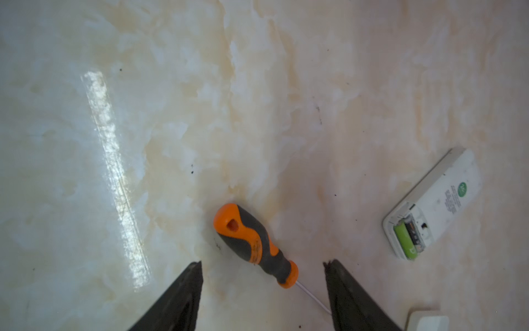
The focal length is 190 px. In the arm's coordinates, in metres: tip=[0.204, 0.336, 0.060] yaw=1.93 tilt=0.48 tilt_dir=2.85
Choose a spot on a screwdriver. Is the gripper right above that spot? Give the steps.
Screwdriver: at (251, 243)
Going straight down, the gripper lands at: (248, 245)
Offset right in the picture ≈ 0.003 m
Offset up in the picture ≈ 0.001 m
Picture right, in the arm's axes = (cos(yaw), sin(yaw)) = (cos(1.93), sin(1.93)) = (-0.352, 0.936)
Picture up, in the arm's axes = (-sin(yaw), cos(yaw)) = (-0.936, -0.352)
Move = offset right × picture right + offset up × picture up = 0.003 × (-0.352, 0.936) + 0.001 × (-0.936, -0.352) = (-0.002, 0.002) m
Goal = tip + move = (0.204, 0.336) + (-0.002, 0.002) = (0.202, 0.338) m
Length of the move = √((-0.002)² + 0.002²) = 0.003 m
Lined up (within 0.02 m)? 0.003 < 0.02, so yes
